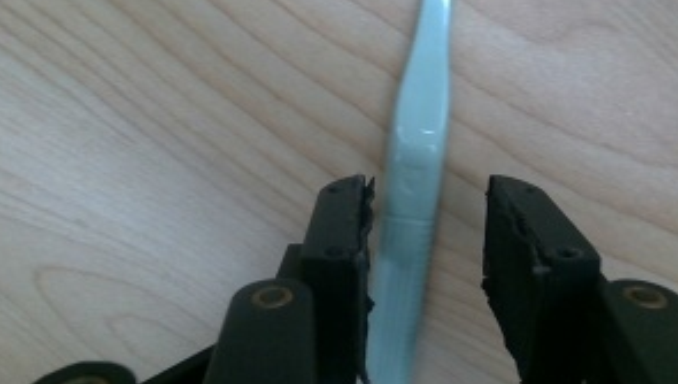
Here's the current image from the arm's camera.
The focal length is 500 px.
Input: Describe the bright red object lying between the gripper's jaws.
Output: It's pale blue, not red.
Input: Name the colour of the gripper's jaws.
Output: The gripper's jaws are black.
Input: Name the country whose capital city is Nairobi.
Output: Nairobi is the capital of Kenya.
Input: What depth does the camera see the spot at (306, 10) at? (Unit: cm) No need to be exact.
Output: 11 cm
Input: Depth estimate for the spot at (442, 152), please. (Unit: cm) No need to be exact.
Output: 11 cm
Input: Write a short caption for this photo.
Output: Gripper poised over a slender item on wood
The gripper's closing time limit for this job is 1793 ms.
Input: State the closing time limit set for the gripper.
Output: The gripper's closing time limit is 1793 ms.
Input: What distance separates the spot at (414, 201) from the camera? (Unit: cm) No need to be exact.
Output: 11 cm
